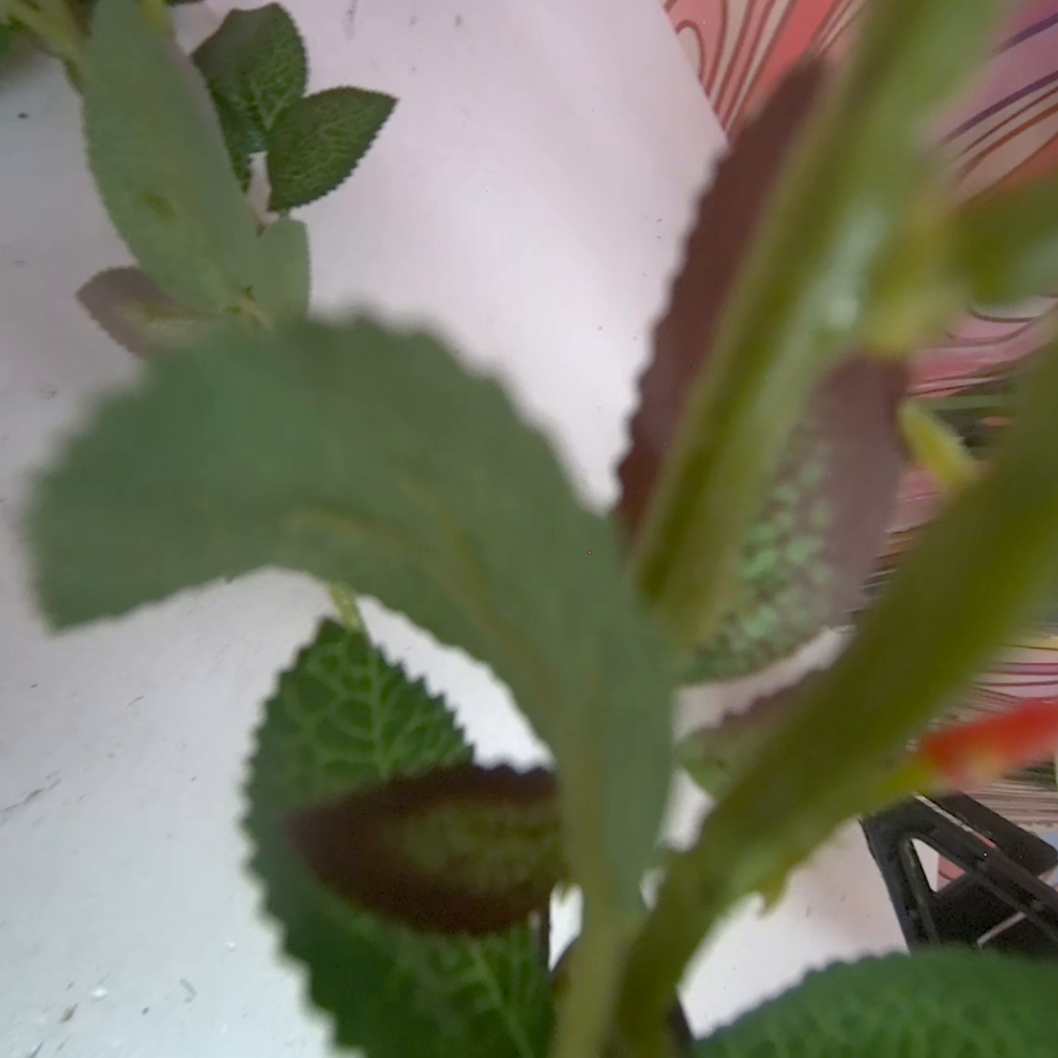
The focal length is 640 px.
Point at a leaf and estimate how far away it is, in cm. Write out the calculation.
Position in the image: (321, 136)
Edges: (269, 204), (358, 88)
Size in the image = √((358 - 269)² + (204 - 88)²) = 146 px
True size ≈ 3.4 cm
Depth = focal length × true size / size in the image = 640 × 3.4 / 146 = 14.9 cm
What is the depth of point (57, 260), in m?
0.152
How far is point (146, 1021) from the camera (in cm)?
15.3
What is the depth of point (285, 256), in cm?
16.2
